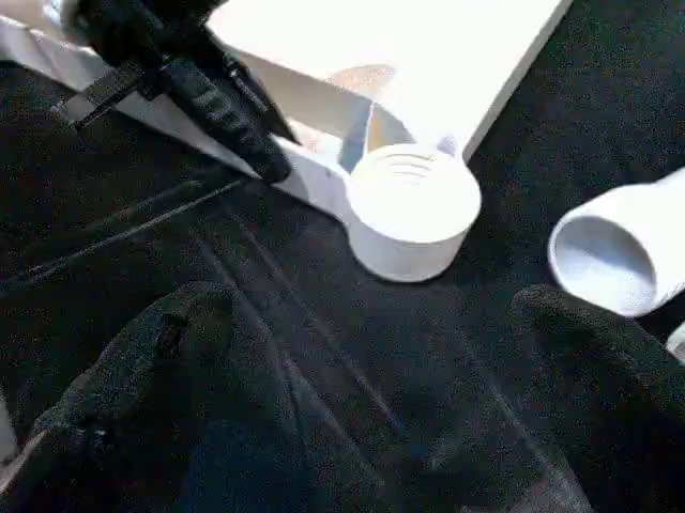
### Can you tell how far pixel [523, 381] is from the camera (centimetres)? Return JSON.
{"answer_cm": 18.8}

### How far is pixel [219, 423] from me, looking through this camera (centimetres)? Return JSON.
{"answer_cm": 17.4}

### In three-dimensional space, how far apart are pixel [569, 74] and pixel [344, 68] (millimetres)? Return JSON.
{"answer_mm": 181}

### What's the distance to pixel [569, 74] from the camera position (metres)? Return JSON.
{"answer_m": 0.331}

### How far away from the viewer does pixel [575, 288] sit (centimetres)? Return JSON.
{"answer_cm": 20.9}

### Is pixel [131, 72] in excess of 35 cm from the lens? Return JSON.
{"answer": false}

